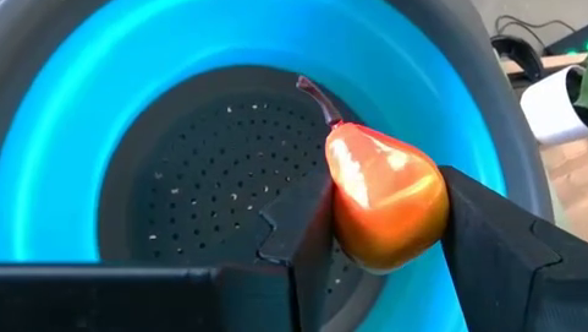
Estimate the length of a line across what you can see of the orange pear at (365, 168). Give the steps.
Physical span ≈ 2.2 cm
Edges: (332, 177), (424, 153)
Span in pixels = √((424 − 332)² + (177 − 153)²) = 95 px
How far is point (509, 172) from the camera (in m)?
0.182
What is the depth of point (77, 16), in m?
0.112
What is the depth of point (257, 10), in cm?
16.9
